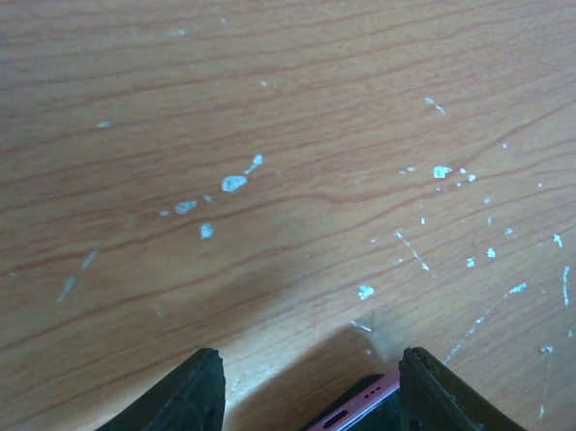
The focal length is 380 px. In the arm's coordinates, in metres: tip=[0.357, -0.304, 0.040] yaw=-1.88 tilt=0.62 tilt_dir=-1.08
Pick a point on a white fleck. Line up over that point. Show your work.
White fleck: pixel (233, 183)
Spot straight below the gripper: (272, 342)
Offset right in the image ≈ -0.013 m
Offset up in the image ≈ 0.050 m
Image right, in the arm's axes = (cos(yaw), sin(yaw)) = (cos(-1.88), sin(-1.88)) = (-0.304, -0.953)
Image up, in the arm's axes = (-sin(yaw), cos(yaw)) = (0.953, -0.304)
Move = offset right * image right + offset up * image up = -0.013 * (-0.304, -0.953) + 0.050 * (0.953, -0.304) = (0.052, -0.003) m
Target = tip + move = (0.357, -0.304) + (0.052, -0.003) = (0.409, -0.307) m
Length of the move = sqrt(0.052^2 + (-0.003)^2) = 0.052 m
Already lined up (within 0.02 m)? 0.052 >= 0.02, so no
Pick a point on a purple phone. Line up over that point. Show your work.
Purple phone: pixel (355, 408)
Spot straight below the gripper: (272, 342)
Offset right in the image ≈ 0.022 m
Offset up in the image ≈ -0.020 m
Image right, in the arm's axes = (cos(yaw), sin(yaw)) = (cos(-1.88), sin(-1.88)) = (-0.304, -0.953)
Image up, in the arm's axes = (-sin(yaw), cos(yaw)) = (0.953, -0.304)
Move = offset right * image right + offset up * image up = 0.022 * (-0.304, -0.953) + (-0.020) * (0.953, -0.304) = (-0.026, -0.015) m
Target = tip + move = (0.357, -0.304) + (-0.026, -0.015) = (0.331, -0.319) m
Length of the move = sqrt((-0.026)^2 + (-0.015)^2) = 0.030 m
Already lined up (within 0.02 m)? 0.030 >= 0.02, so no
